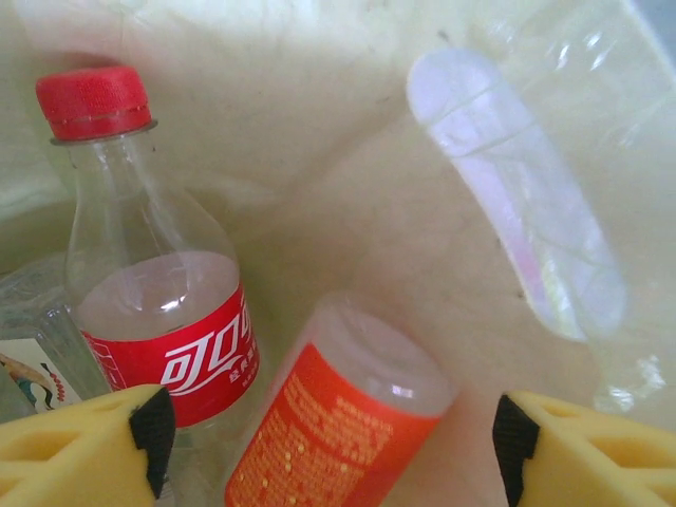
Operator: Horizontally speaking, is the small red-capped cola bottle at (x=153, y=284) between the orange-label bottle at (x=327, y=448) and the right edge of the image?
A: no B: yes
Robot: A
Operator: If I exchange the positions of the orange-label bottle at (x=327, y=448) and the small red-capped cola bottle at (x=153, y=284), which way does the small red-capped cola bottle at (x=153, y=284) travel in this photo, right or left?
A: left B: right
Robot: B
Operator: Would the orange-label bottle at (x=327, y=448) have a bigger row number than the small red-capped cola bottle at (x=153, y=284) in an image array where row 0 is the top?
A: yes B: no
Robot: A
